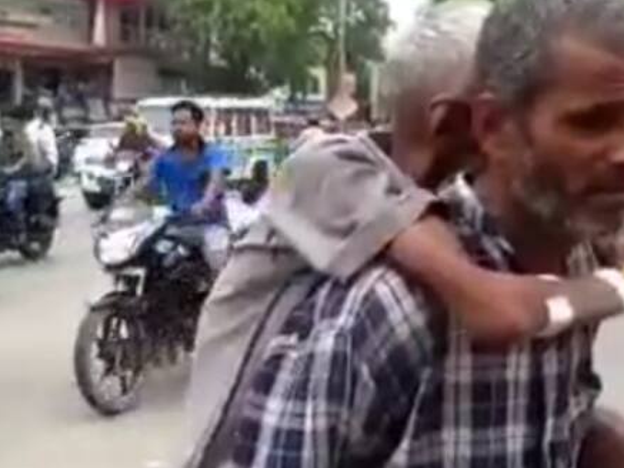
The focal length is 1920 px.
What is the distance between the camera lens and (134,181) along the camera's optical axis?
10600 mm

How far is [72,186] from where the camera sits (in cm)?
2987

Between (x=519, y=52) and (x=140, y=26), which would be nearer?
(x=519, y=52)

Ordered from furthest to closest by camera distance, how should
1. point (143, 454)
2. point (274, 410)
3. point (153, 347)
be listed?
point (153, 347)
point (143, 454)
point (274, 410)

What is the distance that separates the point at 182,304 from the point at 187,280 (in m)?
0.12

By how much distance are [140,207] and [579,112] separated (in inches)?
307

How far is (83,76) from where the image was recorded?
5297 cm

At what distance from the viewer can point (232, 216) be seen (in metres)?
9.04

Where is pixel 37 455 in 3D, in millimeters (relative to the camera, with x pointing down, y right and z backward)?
(868, -1072, -7507)

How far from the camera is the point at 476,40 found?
1807 mm

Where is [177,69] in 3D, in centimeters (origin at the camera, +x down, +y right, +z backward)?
(-477, -388, -5559)

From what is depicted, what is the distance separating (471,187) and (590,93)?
18cm

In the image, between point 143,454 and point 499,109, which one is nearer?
point 499,109

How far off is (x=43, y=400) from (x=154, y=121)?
18219mm

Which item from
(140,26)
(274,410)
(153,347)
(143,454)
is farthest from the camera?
(140,26)

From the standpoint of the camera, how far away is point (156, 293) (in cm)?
887

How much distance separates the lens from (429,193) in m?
1.79

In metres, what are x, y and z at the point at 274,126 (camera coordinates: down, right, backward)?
(-1.61, -0.55, -28.61)

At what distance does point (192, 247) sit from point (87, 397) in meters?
0.93

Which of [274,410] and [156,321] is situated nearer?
[274,410]

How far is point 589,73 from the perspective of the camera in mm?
1642

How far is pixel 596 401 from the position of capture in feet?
6.33

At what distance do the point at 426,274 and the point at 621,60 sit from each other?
253 mm
